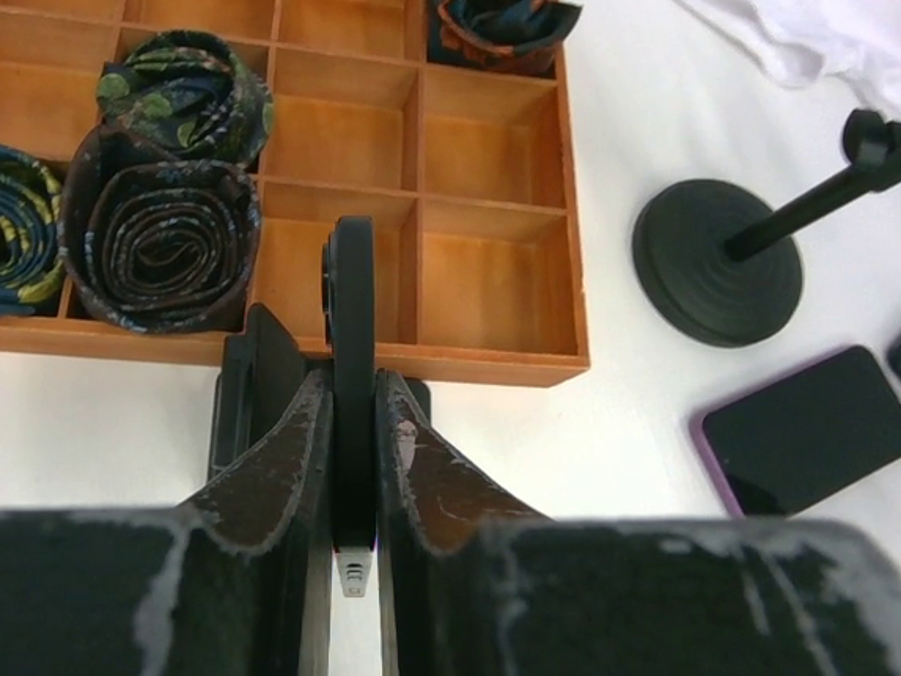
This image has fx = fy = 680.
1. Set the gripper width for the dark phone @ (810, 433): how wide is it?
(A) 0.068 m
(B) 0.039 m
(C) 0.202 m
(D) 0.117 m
A
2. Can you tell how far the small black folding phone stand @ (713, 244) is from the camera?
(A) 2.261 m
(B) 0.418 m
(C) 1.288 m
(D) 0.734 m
B
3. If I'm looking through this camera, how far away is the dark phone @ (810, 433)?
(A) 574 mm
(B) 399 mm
B
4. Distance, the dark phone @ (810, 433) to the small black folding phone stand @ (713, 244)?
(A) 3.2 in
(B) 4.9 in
B
